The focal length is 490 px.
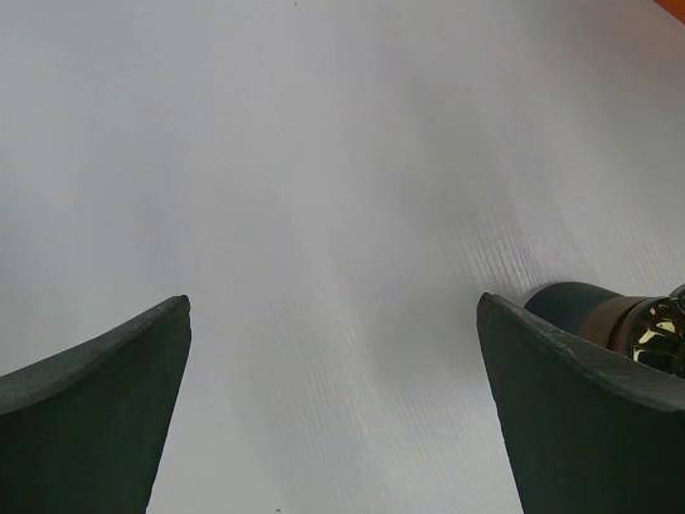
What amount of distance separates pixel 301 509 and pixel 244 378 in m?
0.102

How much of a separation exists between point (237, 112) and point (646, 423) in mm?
351

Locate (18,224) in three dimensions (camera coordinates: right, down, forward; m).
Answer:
(-0.235, -0.023, 0.351)

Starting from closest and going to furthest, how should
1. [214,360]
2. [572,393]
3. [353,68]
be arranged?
[572,393], [214,360], [353,68]

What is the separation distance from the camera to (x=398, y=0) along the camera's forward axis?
15.25 inches

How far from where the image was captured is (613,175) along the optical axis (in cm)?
39.3

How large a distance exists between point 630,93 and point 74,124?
0.438 m

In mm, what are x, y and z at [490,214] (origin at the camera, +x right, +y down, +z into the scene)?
(115, -33, 382)

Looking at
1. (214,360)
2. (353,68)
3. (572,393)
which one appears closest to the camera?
(572,393)

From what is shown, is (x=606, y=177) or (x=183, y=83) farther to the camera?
(x=606, y=177)

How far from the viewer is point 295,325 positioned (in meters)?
0.363

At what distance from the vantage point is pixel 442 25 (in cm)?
38.9

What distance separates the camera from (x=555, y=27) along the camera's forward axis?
39.8cm

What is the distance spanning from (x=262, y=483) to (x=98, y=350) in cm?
29.2

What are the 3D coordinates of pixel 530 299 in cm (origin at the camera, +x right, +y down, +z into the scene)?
(14.5, 3.2, 37.9)

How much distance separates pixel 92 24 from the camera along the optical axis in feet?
1.199

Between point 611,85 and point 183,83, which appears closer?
point 183,83

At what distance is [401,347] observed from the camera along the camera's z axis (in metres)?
0.369

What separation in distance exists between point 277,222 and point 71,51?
202 millimetres

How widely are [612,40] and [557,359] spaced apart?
0.407 meters

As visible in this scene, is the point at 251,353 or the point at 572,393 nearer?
the point at 572,393

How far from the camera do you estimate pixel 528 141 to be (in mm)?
389

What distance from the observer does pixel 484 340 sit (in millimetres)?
145
